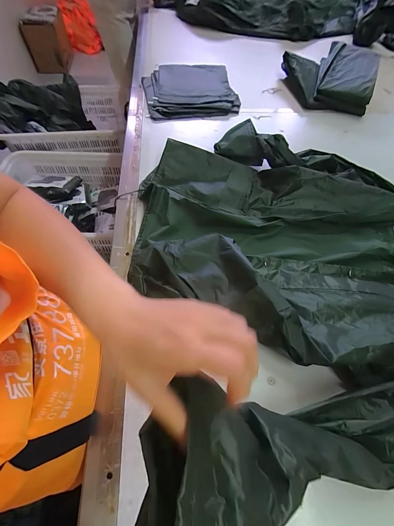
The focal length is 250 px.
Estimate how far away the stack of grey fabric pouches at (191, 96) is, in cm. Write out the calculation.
Opposite edges: (146, 103), (239, 97)
True size ~ 34.3 cm
Apparent size = sqrt((239 - 146)**2 + (103 - 97)**2) = 93 px
Depth = focal length * true size / apparent size = 250 * 34.3 / 93 = 92.2 cm
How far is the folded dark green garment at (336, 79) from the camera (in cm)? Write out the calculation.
Opposite edges: (281, 65), (379, 65)
True size ~ 37.2 cm
Apparent size = 379 - 281 = 98 px
Depth = focal length * true size / apparent size = 250 * 37.2 / 98 = 94.9 cm
